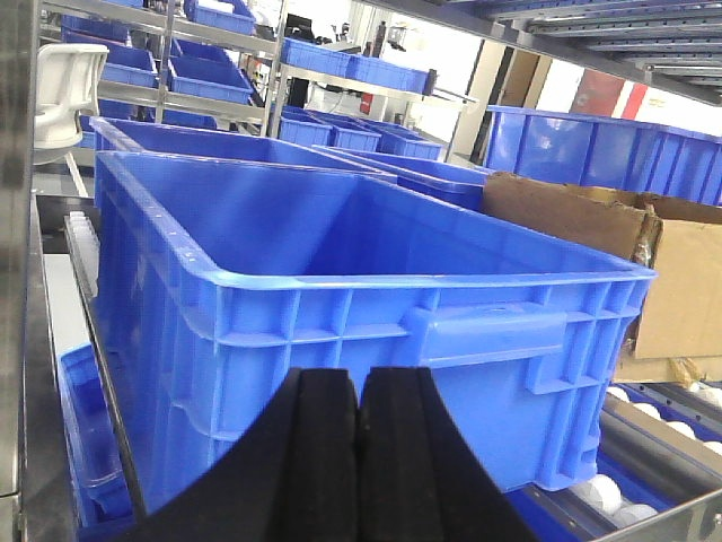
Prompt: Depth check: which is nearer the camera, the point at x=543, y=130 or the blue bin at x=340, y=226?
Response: the blue bin at x=340, y=226

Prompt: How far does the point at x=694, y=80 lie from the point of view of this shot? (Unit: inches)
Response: around 50.4 in

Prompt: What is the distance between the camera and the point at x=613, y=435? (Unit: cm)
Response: around 52.3 cm

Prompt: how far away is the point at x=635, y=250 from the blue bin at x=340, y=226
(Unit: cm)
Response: around 34.6 cm

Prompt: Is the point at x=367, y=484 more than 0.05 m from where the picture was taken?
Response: yes

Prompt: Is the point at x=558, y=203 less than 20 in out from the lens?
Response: no

